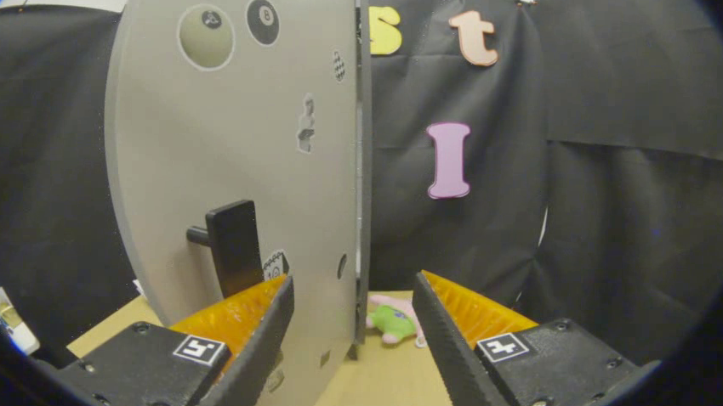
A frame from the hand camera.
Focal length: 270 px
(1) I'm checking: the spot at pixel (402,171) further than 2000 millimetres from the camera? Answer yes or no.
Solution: No
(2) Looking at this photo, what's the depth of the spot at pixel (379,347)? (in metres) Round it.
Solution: Approximately 0.67 metres
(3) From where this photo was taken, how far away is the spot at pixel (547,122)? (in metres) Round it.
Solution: Approximately 0.98 metres
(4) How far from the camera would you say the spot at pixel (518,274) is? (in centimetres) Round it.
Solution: Approximately 115 centimetres
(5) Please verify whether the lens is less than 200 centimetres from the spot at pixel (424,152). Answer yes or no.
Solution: Yes
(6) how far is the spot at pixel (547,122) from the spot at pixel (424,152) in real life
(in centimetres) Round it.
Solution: Approximately 63 centimetres
